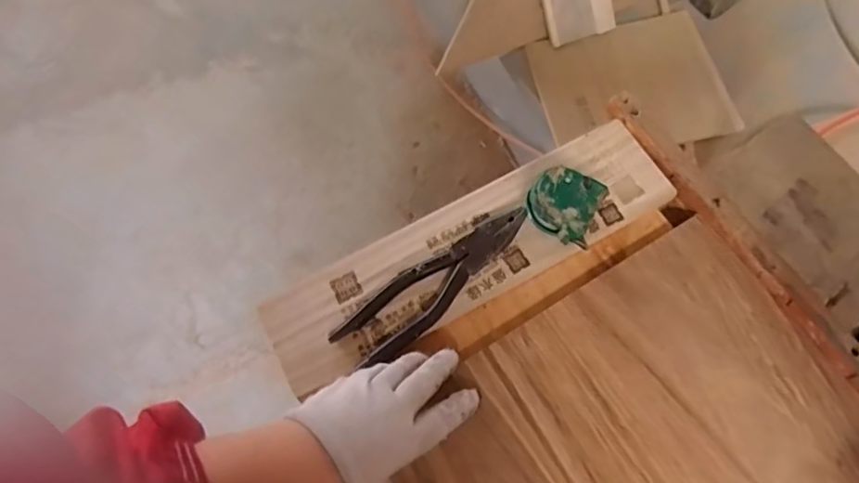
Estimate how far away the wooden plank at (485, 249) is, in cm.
47.2
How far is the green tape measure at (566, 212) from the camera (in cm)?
46.8
